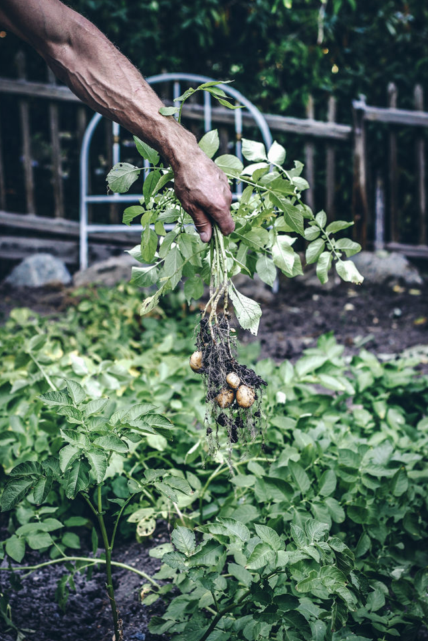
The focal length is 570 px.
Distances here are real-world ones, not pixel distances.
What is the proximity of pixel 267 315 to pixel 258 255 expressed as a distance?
2735mm

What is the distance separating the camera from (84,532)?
168cm

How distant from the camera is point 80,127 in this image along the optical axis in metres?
5.25

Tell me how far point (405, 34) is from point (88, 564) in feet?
18.8

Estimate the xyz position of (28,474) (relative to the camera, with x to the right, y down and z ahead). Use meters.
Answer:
(-0.37, 0.31, 1.13)

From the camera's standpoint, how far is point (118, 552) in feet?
5.31

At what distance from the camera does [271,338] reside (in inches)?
136

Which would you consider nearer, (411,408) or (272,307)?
(411,408)

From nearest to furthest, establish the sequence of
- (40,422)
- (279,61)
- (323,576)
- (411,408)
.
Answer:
1. (323,576)
2. (40,422)
3. (411,408)
4. (279,61)

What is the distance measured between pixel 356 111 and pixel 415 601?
183 inches

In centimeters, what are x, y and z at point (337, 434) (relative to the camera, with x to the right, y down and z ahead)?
(37, 34, 168)

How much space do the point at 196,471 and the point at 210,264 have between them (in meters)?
0.69

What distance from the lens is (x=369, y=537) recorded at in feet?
4.64

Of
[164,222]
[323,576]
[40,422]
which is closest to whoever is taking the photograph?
[323,576]

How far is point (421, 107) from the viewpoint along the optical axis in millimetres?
5225

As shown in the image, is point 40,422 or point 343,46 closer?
point 40,422

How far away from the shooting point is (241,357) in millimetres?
2179

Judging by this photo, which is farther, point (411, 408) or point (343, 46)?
point (343, 46)

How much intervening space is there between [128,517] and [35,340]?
1.91 ft

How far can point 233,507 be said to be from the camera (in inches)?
57.1

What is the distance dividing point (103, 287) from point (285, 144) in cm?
252

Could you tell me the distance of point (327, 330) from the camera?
3.71m

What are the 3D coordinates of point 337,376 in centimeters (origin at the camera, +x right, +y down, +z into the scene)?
(40, 18, 183)
